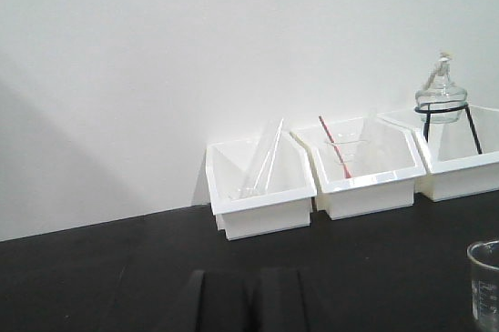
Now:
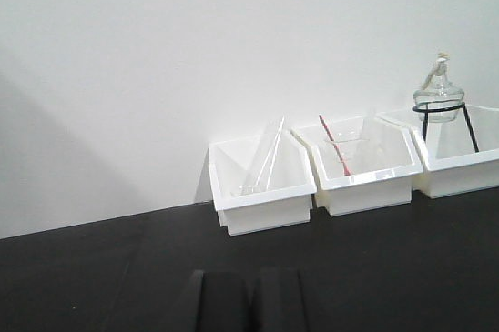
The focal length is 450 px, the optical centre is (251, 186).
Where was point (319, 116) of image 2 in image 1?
[319, 117]
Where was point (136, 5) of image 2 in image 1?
[132, 4]
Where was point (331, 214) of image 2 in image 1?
[332, 217]
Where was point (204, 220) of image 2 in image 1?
[201, 224]
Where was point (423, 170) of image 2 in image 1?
[426, 172]
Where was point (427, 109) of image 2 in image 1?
[429, 110]
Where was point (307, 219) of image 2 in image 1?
[307, 223]
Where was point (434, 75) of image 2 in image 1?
[436, 75]
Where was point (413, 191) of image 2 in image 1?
[416, 194]
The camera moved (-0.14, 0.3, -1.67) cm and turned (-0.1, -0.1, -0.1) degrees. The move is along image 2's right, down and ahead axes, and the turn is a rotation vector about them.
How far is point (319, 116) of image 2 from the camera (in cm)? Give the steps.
Match in image 1: (319, 117)
Lens distortion: small
Without the rotation = (319, 117) rotated by (0.1, 0.1, 0.1) degrees = (320, 116)
Disparity in x = 320 - 319 = 1 px, too small to triangulate
Estimated depth ≈ 85.5 cm
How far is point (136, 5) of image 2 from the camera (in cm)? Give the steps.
Match in image 1: (132, 4)
Lens distortion: small
Without the rotation = (132, 4) rotated by (0.1, 0.1, 0.1) degrees = (133, 3)
Disparity in x = 133 - 136 = -3 px, too small to triangulate
Estimated depth ≈ 78.1 cm
